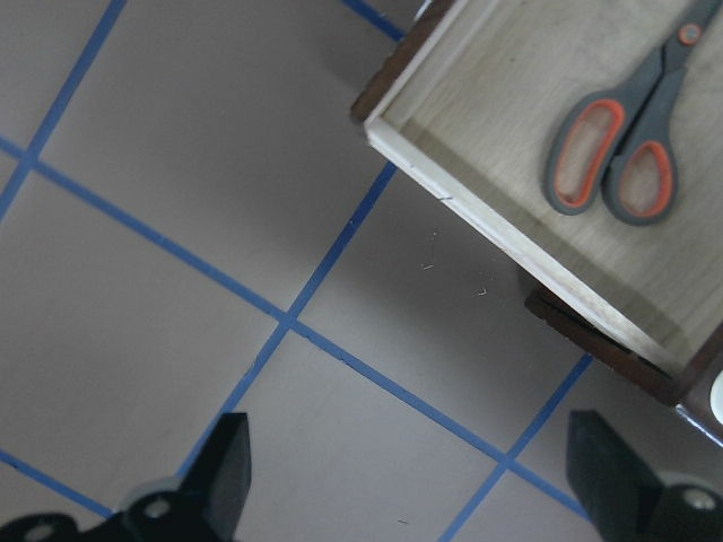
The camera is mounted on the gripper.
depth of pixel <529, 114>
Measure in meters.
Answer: roughly 0.305 meters
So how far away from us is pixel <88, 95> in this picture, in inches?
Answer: roughly 15.8 inches
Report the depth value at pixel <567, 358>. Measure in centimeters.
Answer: roughly 45.3 centimeters
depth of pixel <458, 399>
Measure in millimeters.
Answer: roughly 454 millimeters
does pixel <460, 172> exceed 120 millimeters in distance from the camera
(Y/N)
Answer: Y
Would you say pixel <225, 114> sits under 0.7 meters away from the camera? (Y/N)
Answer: Y
